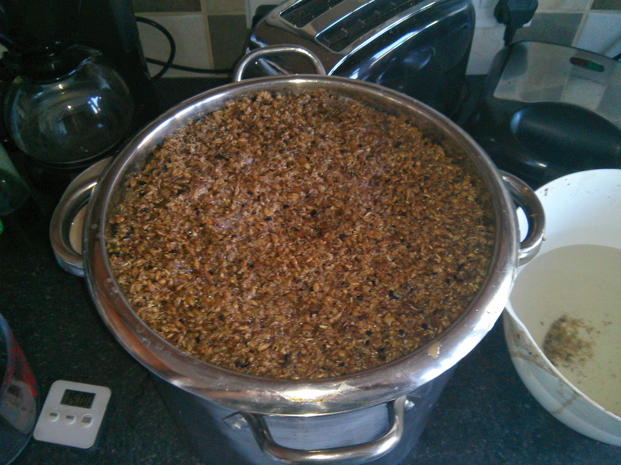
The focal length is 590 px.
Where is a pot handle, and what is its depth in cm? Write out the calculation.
Position in the image: (68, 215)
Edge pixels: (61, 267), (99, 160)
Apparent size = √((99 - 61)² + (267 - 160)²) = 114 px
Physical size ≈ 9.2 cm
Distance from the camera = focal length · physical size / apparent size = 590 · 9.2 / 114 = 47.6 cm
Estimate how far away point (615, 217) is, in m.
0.65
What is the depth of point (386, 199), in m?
0.55
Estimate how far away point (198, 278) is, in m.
0.49
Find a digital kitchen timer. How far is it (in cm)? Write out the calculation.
Position in the image: (72, 414)
Edge pixels: (37, 440), (107, 387)
Apparent size = √((107 - 37)² + (440 - 387)²) = 88 px
Physical size ≈ 8.5 cm
Distance from the camera = focal length · physical size / apparent size = 590 · 8.5 / 88 = 57.0 cm
